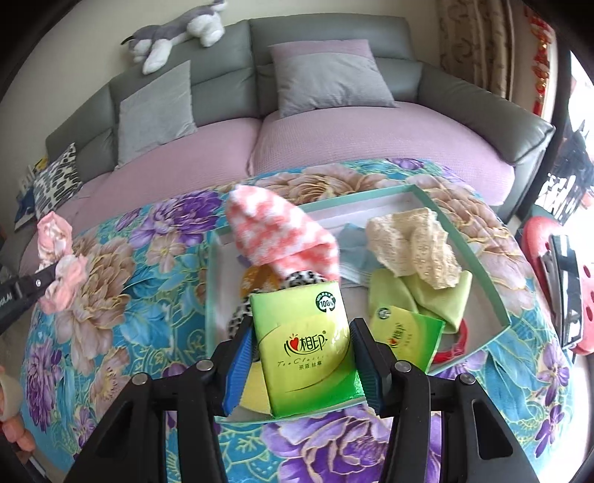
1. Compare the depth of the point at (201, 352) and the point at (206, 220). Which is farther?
the point at (206, 220)
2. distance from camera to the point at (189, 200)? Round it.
roughly 38cm
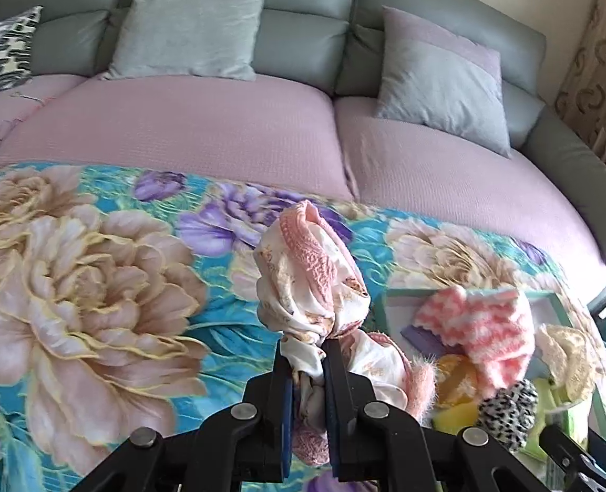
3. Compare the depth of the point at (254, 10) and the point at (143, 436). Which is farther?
the point at (254, 10)
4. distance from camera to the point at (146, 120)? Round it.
roughly 49cm
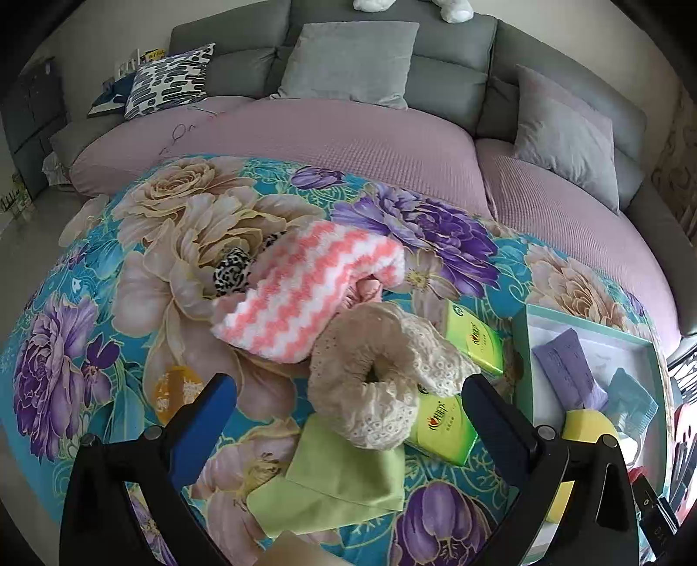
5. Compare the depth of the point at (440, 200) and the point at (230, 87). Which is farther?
the point at (230, 87)
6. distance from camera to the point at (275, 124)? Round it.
roughly 46cm
